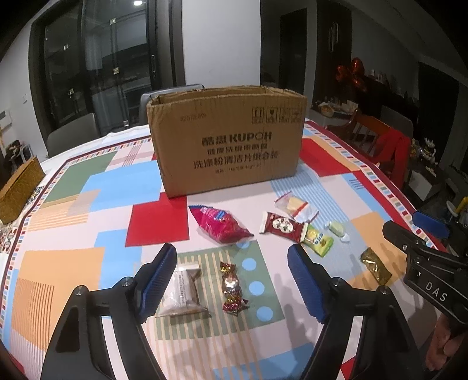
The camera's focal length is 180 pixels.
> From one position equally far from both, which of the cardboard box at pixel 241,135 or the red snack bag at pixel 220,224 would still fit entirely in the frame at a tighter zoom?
the red snack bag
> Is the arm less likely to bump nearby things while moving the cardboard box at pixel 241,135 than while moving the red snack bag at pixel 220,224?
no
